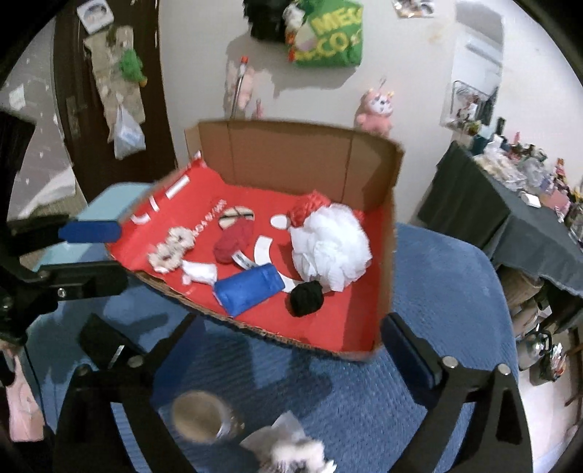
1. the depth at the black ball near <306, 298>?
The camera is 224 mm from the black ball near <306, 298>.
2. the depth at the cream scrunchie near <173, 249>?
The camera is 274 mm from the cream scrunchie near <173, 249>.
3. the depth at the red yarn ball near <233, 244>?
The camera is 265 mm from the red yarn ball near <233, 244>.
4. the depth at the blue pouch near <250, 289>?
The camera is 242 mm from the blue pouch near <250, 289>.
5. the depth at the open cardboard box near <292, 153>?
The camera is 336 mm from the open cardboard box near <292, 153>.
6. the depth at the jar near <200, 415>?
The camera is 107 mm from the jar near <200, 415>.
